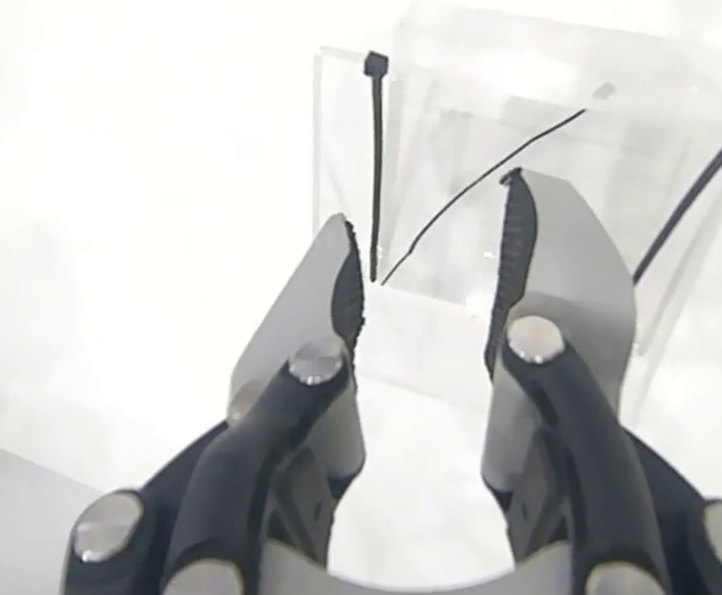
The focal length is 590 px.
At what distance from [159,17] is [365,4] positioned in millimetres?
73

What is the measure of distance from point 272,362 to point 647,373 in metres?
0.14

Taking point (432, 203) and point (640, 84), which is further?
point (432, 203)

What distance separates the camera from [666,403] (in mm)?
179

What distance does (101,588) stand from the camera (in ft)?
0.23

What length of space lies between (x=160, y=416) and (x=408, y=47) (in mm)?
229

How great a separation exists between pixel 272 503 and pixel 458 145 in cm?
11.7

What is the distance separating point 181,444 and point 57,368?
0.255ft

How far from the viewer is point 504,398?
84mm

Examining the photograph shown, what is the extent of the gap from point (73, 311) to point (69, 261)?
3.1cm

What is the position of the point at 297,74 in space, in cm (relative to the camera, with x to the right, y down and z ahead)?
(-1.7, -7.0, 16.8)

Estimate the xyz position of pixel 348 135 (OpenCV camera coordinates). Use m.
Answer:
(-0.001, -0.053, 0.173)

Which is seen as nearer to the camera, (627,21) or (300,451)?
(300,451)

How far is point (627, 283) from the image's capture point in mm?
90

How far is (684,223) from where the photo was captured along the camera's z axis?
0.474 feet

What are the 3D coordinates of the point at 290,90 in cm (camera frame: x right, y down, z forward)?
(-2.0, -6.7, 17.2)

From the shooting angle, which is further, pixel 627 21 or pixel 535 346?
pixel 627 21

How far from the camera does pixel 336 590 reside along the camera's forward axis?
0.219 feet

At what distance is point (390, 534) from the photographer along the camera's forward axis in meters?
0.28

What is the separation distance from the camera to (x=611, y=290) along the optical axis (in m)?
0.09

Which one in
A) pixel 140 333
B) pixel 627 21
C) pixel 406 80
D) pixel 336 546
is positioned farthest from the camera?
pixel 336 546

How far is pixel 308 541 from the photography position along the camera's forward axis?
8.4 cm

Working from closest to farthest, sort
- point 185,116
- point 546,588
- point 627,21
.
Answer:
point 546,588
point 627,21
point 185,116
